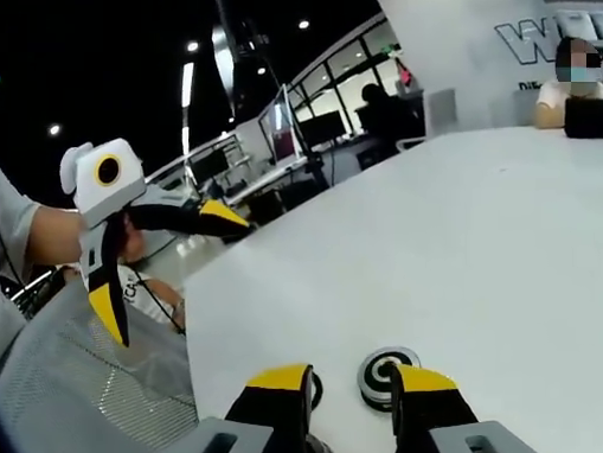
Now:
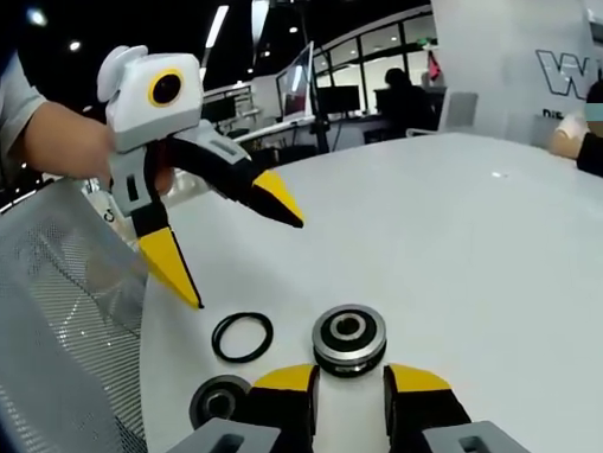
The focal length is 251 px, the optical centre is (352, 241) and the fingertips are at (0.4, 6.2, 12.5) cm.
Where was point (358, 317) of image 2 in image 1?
[394, 358]
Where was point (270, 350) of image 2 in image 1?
[322, 400]
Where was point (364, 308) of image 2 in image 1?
[399, 349]
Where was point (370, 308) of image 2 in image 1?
[404, 347]
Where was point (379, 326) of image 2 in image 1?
[414, 362]
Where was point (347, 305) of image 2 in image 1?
[384, 348]
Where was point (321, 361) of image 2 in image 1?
[369, 401]
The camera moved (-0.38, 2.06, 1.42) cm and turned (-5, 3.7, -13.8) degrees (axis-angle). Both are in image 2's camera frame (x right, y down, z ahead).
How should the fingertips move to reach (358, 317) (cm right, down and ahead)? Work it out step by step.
In image 1: (394, 358)
Lens distortion: too large to triangulate
Estimated depth ≈ 14.1 cm
Right of the camera = (x - centre x) * depth / focal length = (358 - 352) * 14.1 / 251 = 0.3 cm
Down from the camera = (y - centre y) * depth / focal length = (317 - 241) * 14.1 / 251 = 4.3 cm
Offset = (right, down, depth) - fingertips = (0.3, 4.3, 14.1) - (0.4, 6.2, 12.5) = (-0.1, -1.9, 1.6) cm
Between the fingers? no
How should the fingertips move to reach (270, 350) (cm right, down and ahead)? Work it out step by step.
In image 1: (322, 400)
Lens distortion: too large to triangulate
Estimated depth ≈ 14.6 cm
Right of the camera ≈ -5.3 cm
Down from the camera ≈ 7.1 cm
Offset = (right, down, depth) - fingertips = (-5.3, 7.1, 14.6) - (0.4, 6.2, 12.5) = (-5.7, 0.9, 2.1) cm
Between the fingers? no
